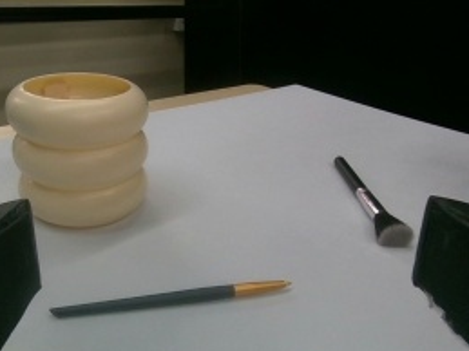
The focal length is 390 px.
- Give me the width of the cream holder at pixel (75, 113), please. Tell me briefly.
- Looks like 9.7 centimeters.
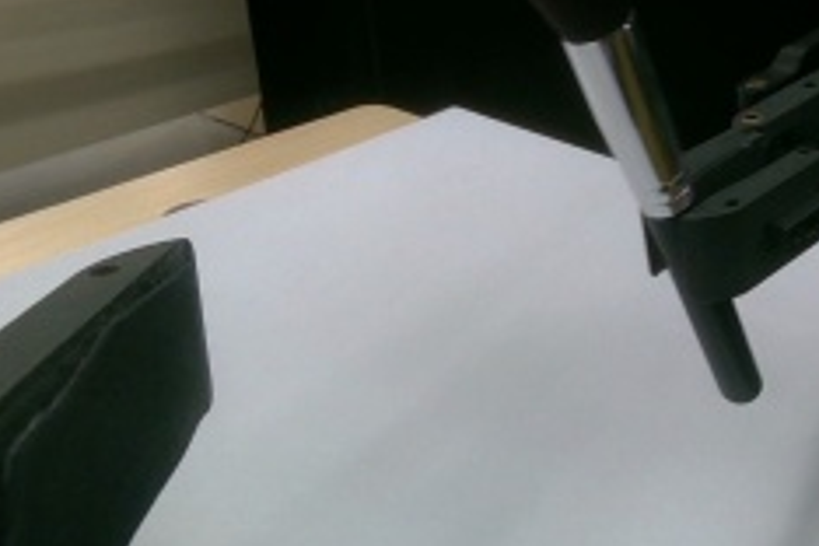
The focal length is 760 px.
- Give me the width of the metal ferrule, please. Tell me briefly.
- Looks like 1.2 centimeters.
